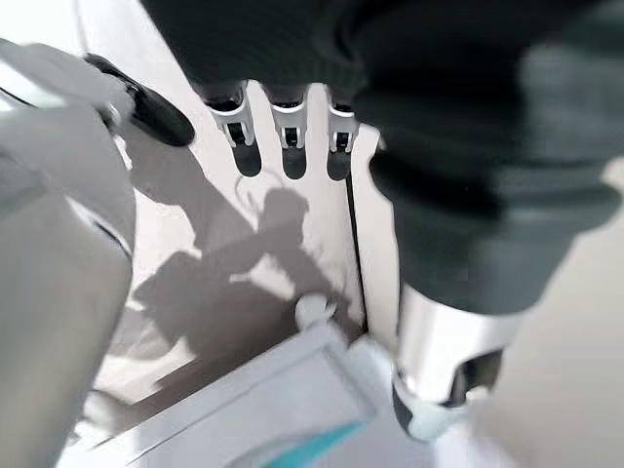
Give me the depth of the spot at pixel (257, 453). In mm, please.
499

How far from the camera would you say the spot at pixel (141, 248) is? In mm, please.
603

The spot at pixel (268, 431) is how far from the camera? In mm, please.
528

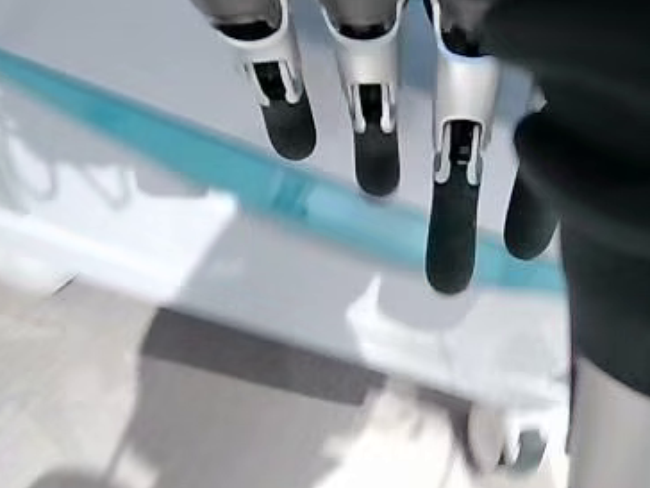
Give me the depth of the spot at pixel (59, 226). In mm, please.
448

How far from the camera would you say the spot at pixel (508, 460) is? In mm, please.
558

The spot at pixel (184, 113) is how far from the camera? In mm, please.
311

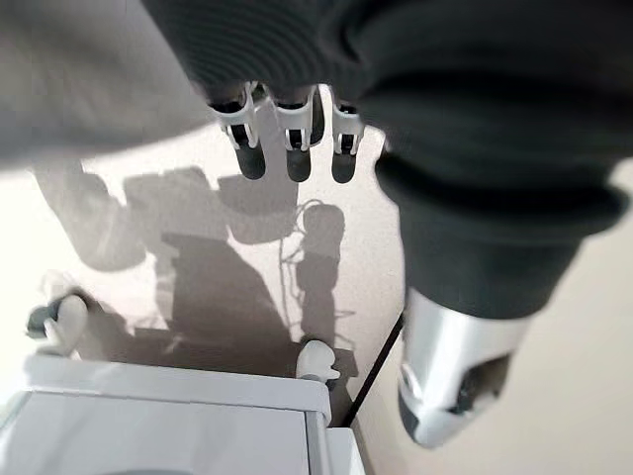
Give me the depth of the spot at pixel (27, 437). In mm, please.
429

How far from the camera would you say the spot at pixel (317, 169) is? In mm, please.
579

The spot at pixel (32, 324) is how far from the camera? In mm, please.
569

